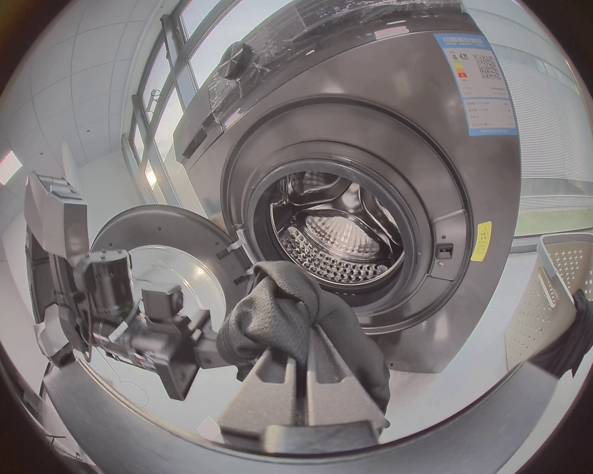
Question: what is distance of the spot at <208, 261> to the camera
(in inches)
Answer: The spot at <208, 261> sits about 13.1 in away.

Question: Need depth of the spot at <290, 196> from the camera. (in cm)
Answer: It's roughly 61.1 cm from the lens.

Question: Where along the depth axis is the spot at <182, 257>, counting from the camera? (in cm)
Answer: 30.5 cm from the camera.

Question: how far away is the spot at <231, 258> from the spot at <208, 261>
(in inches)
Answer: I'd say 2.1 in.

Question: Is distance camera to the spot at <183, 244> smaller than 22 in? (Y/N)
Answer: Y

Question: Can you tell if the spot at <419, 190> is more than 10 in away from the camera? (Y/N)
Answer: N

